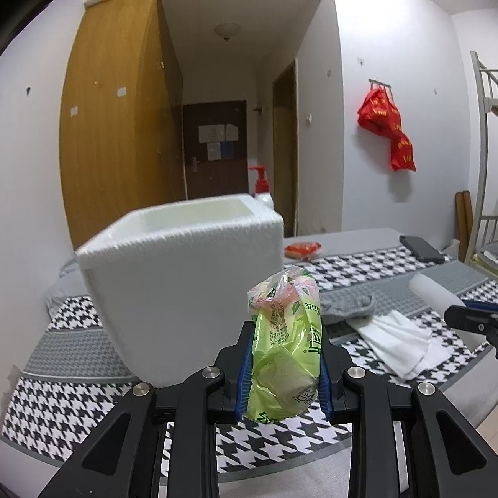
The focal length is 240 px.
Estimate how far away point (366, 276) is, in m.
0.432
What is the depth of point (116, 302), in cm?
15.5
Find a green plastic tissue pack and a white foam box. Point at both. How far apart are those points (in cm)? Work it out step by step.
Green plastic tissue pack: pixel (285, 345), depth ≈ 9.4 cm
White foam box: pixel (189, 287), depth ≈ 17.1 cm
Difference across the image ≈ 7.4 cm
Depth difference = 17.1 − 9.4 = 7.7 cm
Total distance = √(difference across the image² + depth difference²) = √(7.4² + 7.7²) = 10.7 cm
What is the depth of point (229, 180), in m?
3.642
